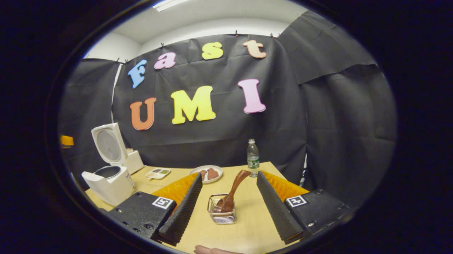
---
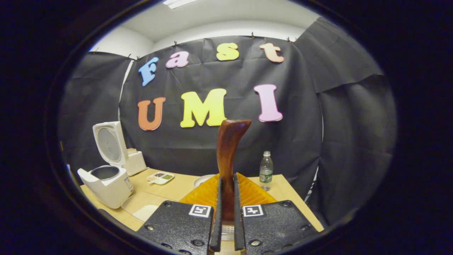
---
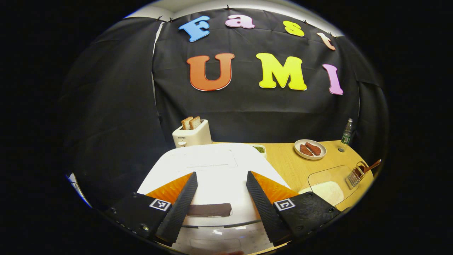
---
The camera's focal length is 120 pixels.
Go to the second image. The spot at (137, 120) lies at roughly 31 inches from the camera.
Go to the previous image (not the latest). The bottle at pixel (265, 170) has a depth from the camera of 17 inches.
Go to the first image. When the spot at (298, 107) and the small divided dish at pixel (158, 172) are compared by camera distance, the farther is the spot at (298, 107).
